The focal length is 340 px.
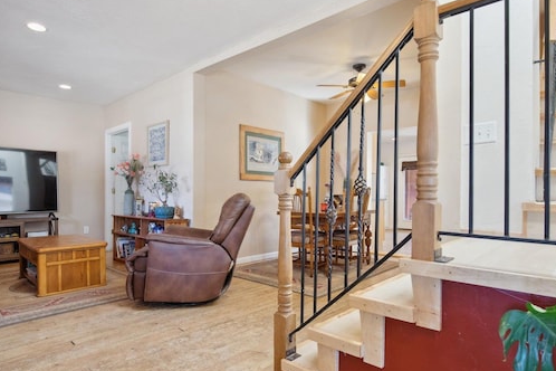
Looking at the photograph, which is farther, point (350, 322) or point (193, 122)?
point (193, 122)

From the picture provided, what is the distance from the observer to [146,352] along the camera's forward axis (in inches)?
81.5

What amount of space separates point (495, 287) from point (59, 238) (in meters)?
4.06

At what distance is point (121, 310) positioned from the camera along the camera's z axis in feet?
9.23

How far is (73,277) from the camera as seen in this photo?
3.25 metres

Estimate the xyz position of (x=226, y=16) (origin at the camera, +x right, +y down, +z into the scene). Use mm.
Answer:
(-481, -1545, 3080)

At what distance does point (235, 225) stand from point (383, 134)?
4796mm

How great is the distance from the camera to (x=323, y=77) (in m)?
4.93

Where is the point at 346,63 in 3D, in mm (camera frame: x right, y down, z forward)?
(867, -1567, 4404)

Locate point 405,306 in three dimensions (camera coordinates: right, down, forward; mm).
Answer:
(472, 450, 1290)

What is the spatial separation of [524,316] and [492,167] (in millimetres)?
1616

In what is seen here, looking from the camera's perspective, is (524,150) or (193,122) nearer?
(524,150)

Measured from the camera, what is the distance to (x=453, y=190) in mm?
2239

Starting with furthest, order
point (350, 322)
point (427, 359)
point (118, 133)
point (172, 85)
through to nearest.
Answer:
point (118, 133) → point (172, 85) → point (350, 322) → point (427, 359)

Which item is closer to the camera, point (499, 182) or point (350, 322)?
point (350, 322)

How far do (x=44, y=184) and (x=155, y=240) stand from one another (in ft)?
11.3

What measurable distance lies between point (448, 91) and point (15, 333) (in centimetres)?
339

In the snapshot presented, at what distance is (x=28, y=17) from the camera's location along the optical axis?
2934 mm

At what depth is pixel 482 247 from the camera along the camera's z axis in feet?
5.28

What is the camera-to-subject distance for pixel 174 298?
112 inches

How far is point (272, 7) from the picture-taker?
2951 millimetres

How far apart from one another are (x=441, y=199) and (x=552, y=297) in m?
1.29

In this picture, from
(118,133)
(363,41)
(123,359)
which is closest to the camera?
(123,359)
